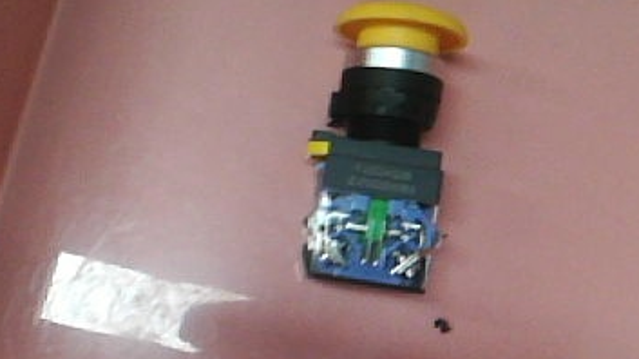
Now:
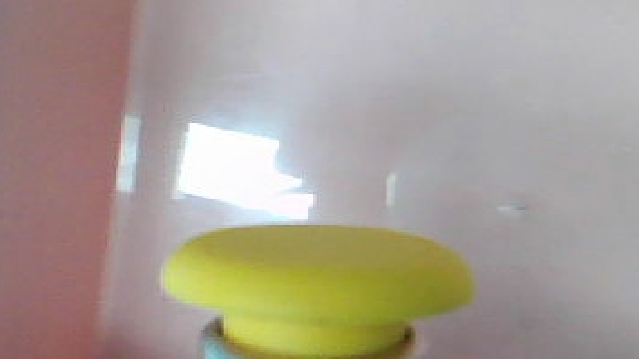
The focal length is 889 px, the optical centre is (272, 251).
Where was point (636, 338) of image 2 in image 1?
[470, 257]
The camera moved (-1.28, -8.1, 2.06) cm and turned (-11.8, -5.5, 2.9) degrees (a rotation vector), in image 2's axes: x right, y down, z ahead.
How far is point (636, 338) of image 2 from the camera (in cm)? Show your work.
In image 1: (470, 257)
Lens distortion: small
Without the rotation = (470, 257) rotated by (11.8, 5.5, -2.9) degrees = (563, 56)
Parallax in y = 56 - 338 = -282 px
Pixels from centre = 56 - 251 = -195 px
Depth = (focal length * move down - pixels from centre * move ahead) / parallax = (889 * (-8.1) - (-195) * 2.06) / (-282) = (-7200.9 - (-401.7)) / (-282) = -6799.2 / (-282) = 24.1 cm
